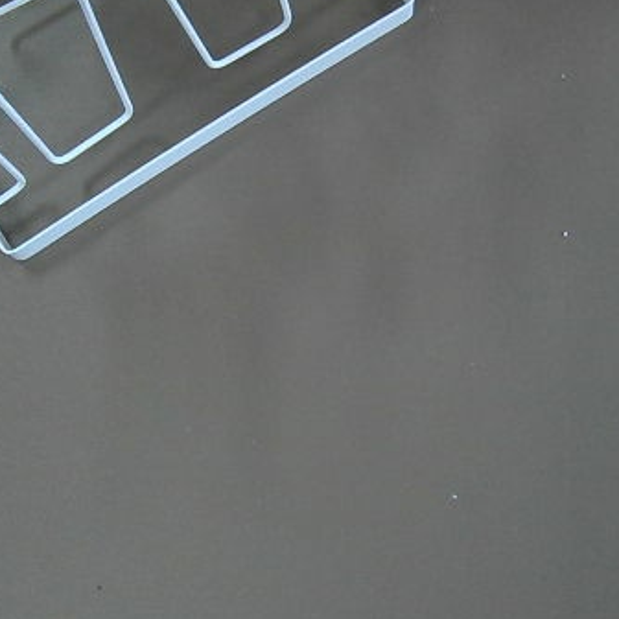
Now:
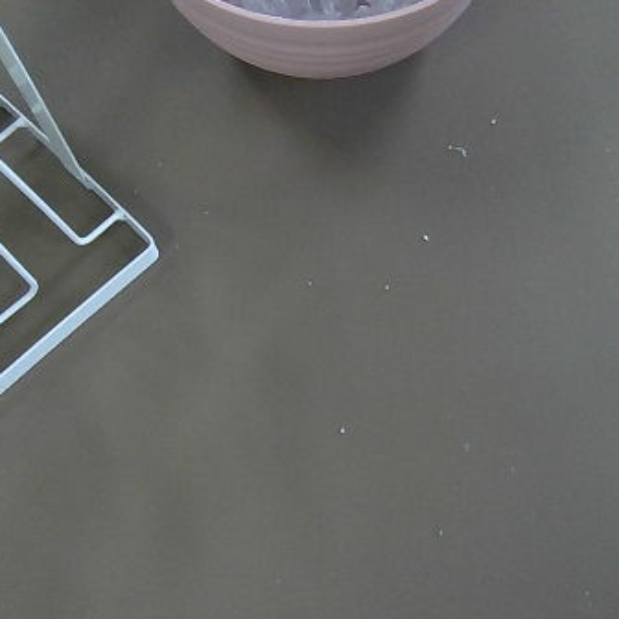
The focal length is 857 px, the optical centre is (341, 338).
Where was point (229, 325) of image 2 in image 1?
[472, 103]
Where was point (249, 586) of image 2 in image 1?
[444, 363]
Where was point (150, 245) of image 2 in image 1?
[407, 2]
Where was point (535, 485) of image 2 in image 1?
out of view
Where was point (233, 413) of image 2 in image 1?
[459, 193]
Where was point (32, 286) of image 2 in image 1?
[285, 19]
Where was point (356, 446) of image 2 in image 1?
[577, 253]
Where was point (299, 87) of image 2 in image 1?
out of view
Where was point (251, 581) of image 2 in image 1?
[447, 358]
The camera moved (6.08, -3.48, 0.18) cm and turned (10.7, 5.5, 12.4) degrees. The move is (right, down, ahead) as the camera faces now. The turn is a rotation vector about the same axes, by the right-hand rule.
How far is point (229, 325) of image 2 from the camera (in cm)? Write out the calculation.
Same point in image 1: (472, 103)
Lens distortion: small
With the camera's turn undone = (472, 103) rotated by (-10.7, -5.5, -12.4) degrees = (352, 256)
Parallax in x = 352 - 229 = 123 px
Pixels from centre = 352 - 341 = 11 px
Depth = (focal length * move right - pixels from centre * move ahead) / parallax = (857 * 6.08 - 11 * 0.18) / 123 = (5210.56 - 1.98) / 123 = 5208.58 / 123 = 42.3 cm
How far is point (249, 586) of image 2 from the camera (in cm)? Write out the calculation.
Same point in image 1: (444, 363)
Lens distortion: small
With the camera's turn undone = (444, 363) rotated by (-10.7, -5.5, -12.4) degrees = (383, 510)
Parallax in x = 383 - 249 = 134 px
Pixels from centre = 383 - 341 = 42 px
Depth = (focal length * move right - pixels from centre * move ahead) / parallax = (857 * 6.08 - 42 * 0.18) / 134 = (5210.56 - 7.56) / 134 = 5203 / 134 = 38.8 cm
